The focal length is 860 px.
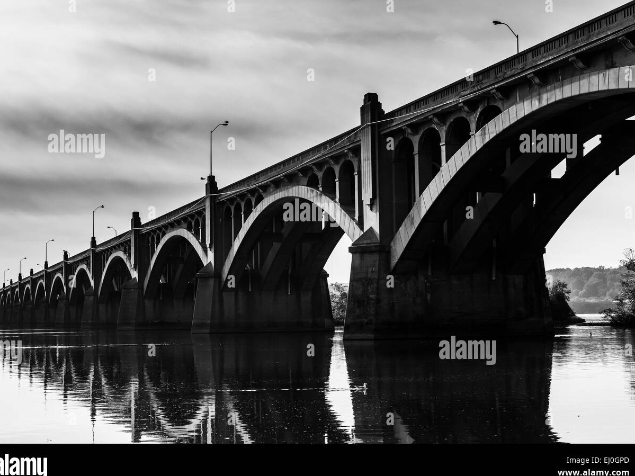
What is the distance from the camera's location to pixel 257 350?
120 ft

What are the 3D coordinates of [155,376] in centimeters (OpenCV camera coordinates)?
(-426, 363, 2246)

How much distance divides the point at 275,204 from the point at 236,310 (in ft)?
40.6

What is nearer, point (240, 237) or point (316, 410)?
point (316, 410)

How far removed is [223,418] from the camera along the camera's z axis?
13303 mm

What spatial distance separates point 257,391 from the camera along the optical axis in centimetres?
1791

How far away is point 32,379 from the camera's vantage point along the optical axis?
71.8 feet

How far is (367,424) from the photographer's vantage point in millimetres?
12475

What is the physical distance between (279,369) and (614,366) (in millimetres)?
9164

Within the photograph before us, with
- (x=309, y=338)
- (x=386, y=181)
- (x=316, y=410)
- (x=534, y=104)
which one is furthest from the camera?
(x=309, y=338)

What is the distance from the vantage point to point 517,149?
35.8m

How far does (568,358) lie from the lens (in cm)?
2642

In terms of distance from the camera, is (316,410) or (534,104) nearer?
(316,410)

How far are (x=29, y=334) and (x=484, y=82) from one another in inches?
2096

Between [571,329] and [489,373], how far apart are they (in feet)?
140

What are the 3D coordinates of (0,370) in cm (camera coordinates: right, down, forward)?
(-957, 400, 2579)

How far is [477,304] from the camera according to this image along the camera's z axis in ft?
130

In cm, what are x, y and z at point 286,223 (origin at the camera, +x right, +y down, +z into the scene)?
(-215, -104, 5989)

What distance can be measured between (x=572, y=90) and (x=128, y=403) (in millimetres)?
17688

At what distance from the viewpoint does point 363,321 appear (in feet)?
126

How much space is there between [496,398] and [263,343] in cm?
2848
